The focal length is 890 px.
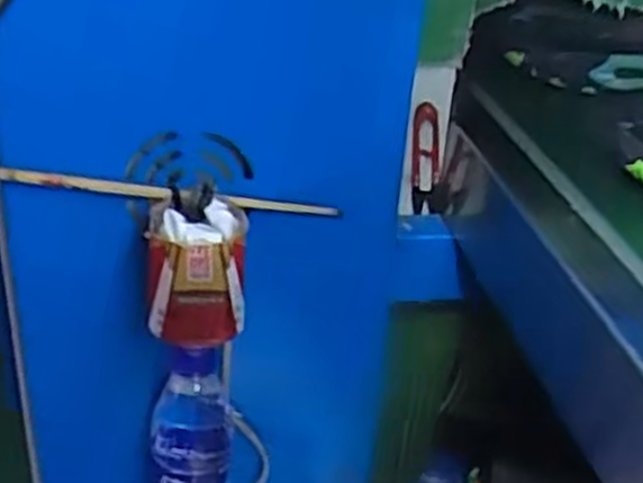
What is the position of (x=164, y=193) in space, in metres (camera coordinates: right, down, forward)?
(-0.108, -0.033, 0.633)

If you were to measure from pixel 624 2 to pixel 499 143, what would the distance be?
135mm

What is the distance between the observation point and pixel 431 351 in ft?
2.57

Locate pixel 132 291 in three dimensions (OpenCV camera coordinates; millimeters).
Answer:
(-143, 38, 688)

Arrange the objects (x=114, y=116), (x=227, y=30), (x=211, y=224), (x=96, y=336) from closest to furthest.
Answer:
1. (x=211, y=224)
2. (x=96, y=336)
3. (x=227, y=30)
4. (x=114, y=116)

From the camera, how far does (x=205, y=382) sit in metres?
0.67

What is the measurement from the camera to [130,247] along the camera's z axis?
2.171 feet

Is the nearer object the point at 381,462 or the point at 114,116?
the point at 381,462

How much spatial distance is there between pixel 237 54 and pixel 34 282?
1.321 feet

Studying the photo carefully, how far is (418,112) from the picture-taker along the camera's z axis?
0.68 metres

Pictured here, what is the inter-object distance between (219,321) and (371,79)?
1.152 ft

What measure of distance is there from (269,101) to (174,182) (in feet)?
1.23

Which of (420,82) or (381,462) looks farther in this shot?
(381,462)

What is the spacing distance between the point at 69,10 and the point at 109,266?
0.52m

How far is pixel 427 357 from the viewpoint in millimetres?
789

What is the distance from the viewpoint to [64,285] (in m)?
0.70

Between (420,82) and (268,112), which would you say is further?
(268,112)

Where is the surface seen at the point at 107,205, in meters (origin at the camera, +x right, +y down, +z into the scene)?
(-0.149, -0.024, 0.639)

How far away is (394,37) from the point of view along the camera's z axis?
30.95 inches

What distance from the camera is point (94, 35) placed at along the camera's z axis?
1105mm

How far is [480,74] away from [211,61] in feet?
1.18

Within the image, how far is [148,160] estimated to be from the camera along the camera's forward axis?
2.137ft

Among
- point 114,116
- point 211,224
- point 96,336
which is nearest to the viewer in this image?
point 211,224
